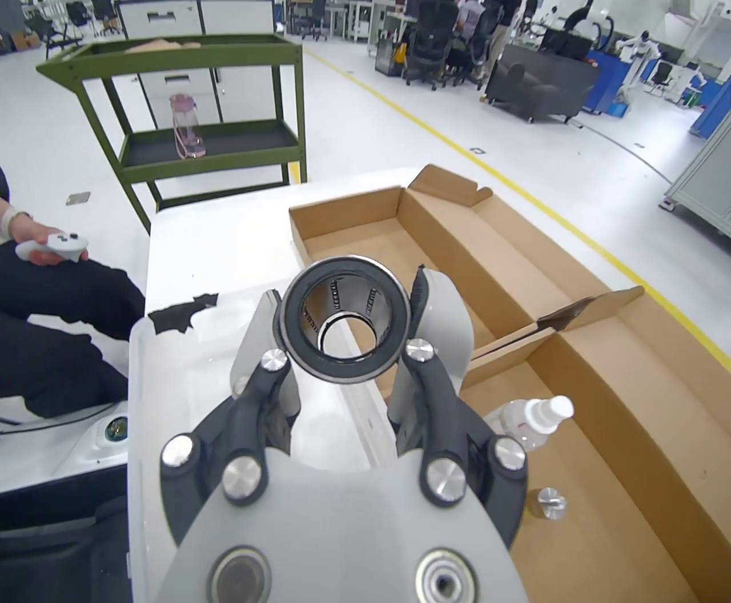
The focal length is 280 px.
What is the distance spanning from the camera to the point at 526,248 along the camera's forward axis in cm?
50.2

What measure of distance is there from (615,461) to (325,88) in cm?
362.9

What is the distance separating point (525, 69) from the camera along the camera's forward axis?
7.987ft

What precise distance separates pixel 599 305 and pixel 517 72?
3.31 meters

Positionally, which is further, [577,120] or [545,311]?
[577,120]

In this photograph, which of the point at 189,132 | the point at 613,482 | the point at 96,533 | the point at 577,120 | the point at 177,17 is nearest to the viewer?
the point at 613,482

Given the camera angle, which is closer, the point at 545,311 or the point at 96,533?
the point at 545,311

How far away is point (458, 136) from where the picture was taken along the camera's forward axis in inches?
89.43

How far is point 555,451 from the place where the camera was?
28.2 centimetres

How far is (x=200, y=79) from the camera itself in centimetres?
142.3

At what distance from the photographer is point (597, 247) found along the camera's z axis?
1.40 m

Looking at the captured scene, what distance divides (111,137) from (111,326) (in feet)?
6.81

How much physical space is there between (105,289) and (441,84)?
13.766 feet

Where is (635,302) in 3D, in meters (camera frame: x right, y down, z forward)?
(0.429, 0.022, 0.387)

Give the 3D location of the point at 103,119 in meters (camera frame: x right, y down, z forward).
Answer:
(-2.033, -1.349, 2.022)

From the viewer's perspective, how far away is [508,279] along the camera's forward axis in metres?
0.36

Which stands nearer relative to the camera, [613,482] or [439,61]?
[613,482]

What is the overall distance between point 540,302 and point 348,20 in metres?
5.98

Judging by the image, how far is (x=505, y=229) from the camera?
0.54 m

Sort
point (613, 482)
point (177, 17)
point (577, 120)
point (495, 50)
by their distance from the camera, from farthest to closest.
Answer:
point (495, 50)
point (577, 120)
point (177, 17)
point (613, 482)

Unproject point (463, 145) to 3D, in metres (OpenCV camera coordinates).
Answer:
(0.852, -1.142, 2.140)

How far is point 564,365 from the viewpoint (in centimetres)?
30.3

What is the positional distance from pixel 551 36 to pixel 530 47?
0.20 meters
